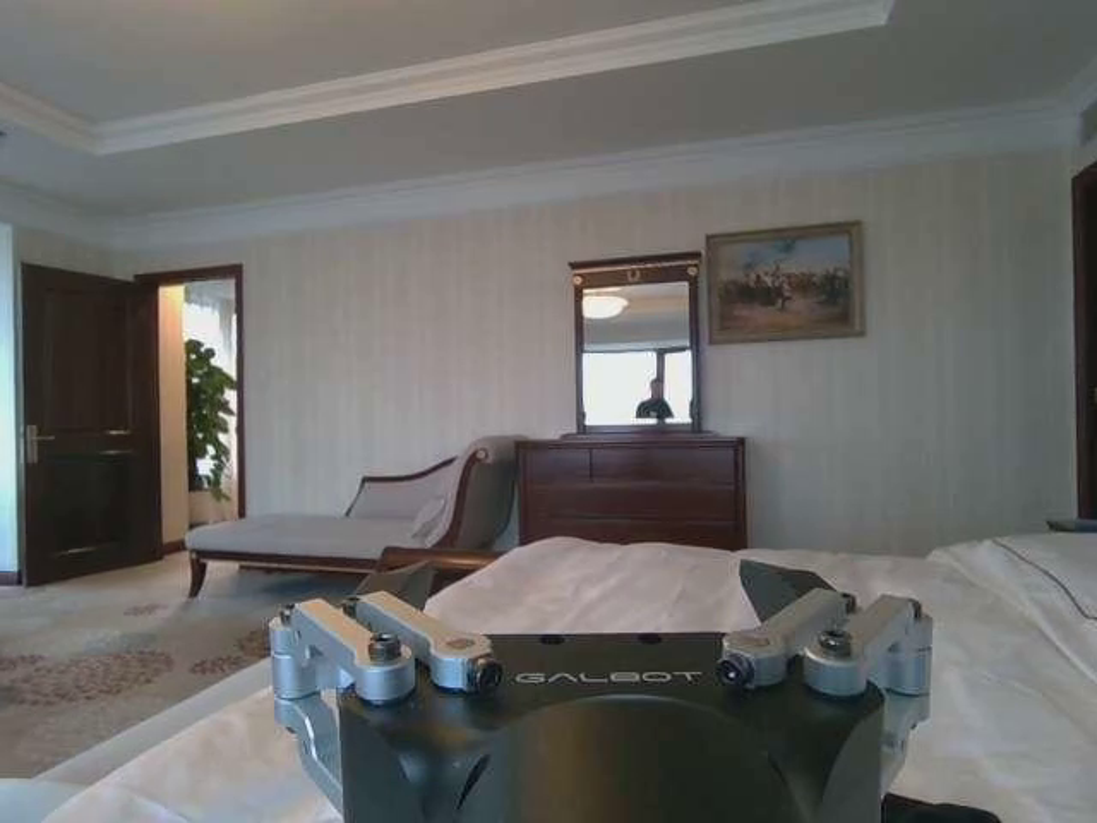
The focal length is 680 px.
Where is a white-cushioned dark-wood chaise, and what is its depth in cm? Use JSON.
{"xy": [451, 504], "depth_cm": 331.8}
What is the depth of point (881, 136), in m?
3.434
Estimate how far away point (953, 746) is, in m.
0.724
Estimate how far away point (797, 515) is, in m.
3.543
